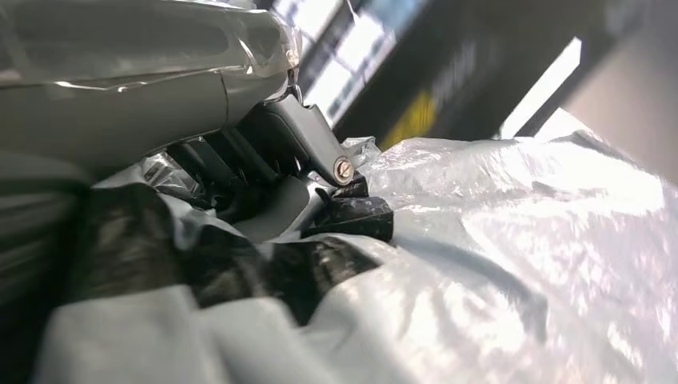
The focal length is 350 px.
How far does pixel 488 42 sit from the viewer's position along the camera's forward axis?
0.877ft

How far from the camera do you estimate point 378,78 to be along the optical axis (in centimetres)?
29.3

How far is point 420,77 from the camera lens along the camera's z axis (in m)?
0.284

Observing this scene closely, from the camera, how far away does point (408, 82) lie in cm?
28.7

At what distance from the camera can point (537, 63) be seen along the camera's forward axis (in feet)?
0.856

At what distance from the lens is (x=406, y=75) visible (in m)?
0.286

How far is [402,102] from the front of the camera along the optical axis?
0.290m
